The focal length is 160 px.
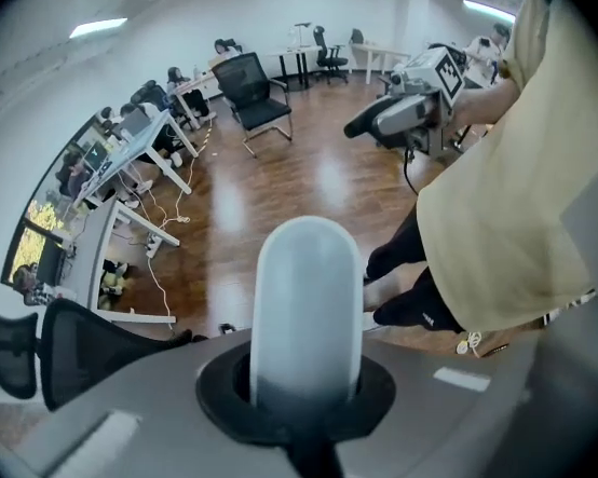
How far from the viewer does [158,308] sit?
1.093 meters

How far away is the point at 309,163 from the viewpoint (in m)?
1.564

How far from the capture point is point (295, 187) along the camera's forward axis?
145.1cm

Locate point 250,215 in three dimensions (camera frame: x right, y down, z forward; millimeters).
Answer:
(-416, -209, 1376)

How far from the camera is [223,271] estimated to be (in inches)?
46.88

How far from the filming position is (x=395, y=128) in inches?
6.27

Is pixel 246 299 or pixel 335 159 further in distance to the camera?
pixel 335 159

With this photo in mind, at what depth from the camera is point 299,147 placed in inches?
66.18

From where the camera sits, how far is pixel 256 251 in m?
1.234

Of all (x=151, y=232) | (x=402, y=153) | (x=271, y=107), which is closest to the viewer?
(x=151, y=232)

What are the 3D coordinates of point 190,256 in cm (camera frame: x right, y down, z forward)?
(-96.0, 14.9, 127.1)

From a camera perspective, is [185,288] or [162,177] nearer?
[185,288]

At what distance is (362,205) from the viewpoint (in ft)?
4.325

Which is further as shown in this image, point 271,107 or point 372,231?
point 271,107

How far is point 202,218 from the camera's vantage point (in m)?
1.423

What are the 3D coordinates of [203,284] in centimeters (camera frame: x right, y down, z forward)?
(-76.5, 36.3, 115.9)

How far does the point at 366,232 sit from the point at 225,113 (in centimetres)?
305.6

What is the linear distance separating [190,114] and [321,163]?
242.6 cm

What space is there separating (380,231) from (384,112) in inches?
46.74

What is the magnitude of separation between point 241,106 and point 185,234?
1443mm

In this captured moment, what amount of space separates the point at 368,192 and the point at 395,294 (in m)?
0.863

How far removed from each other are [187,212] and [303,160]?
132.4cm

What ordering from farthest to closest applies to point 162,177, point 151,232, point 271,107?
point 162,177, point 271,107, point 151,232
